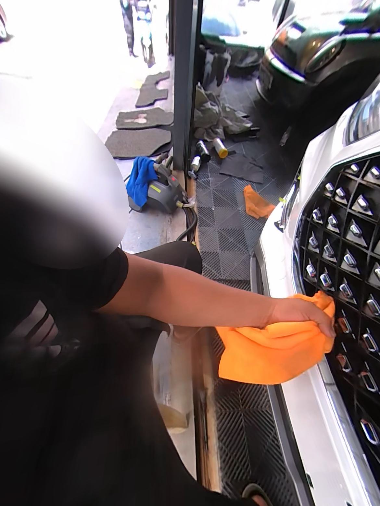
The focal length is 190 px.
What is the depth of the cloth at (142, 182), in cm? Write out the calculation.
Edges: (150, 158), (135, 205)
Physical size ≈ 30.5 cm
Size in pixels = √((150 − 135)² + (205 − 158)²) = 49 px
Depth = focal length × physical size ÷ size in pixels = 190 × 30.5 ÷ 49 = 118.3 cm
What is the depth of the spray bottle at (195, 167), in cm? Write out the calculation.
Edges: (198, 155), (191, 178)
Physical size ≈ 19.1 cm
Size in pixels = √((198 − 191)² + (178 − 155)²) = 24 px
Depth = focal length × physical size ÷ size in pixels = 190 × 19.1 ÷ 24 = 151.2 cm
